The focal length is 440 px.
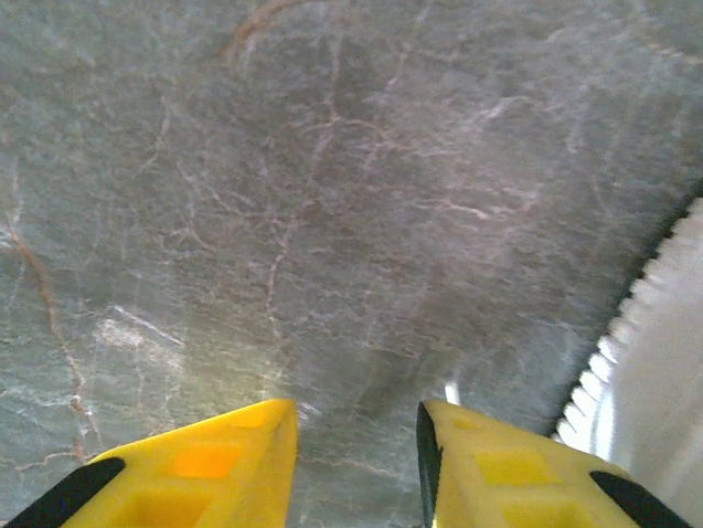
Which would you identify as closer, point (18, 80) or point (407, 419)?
point (18, 80)

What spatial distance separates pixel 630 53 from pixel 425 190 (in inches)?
1.76

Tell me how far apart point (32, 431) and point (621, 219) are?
133mm

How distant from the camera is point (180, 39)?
0.070 meters

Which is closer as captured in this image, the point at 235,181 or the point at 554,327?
the point at 235,181

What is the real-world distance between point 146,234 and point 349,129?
0.042 meters

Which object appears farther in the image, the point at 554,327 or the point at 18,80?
the point at 554,327

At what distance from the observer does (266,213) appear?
82mm

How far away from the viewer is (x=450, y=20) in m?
0.074

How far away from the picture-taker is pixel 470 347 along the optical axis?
0.321ft

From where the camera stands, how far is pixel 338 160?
80mm

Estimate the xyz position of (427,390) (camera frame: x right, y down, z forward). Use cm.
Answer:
(1.8, 2.9, 10.1)

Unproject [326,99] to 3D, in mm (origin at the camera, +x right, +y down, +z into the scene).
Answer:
(-4, -29, 76)

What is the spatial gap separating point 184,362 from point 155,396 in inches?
0.42

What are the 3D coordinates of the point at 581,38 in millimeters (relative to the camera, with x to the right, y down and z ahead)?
(41, -41, 78)

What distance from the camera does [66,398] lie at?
0.090 metres

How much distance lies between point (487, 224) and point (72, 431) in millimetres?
99

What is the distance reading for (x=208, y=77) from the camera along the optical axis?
0.072 m

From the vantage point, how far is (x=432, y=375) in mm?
99

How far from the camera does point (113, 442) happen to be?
95 mm

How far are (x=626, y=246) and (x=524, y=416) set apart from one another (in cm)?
4.7
